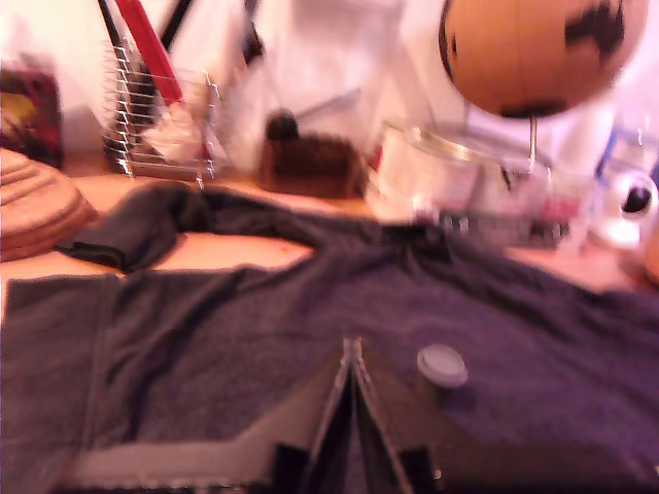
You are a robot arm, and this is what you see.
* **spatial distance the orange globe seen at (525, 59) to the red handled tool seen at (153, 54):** 17.9 inches
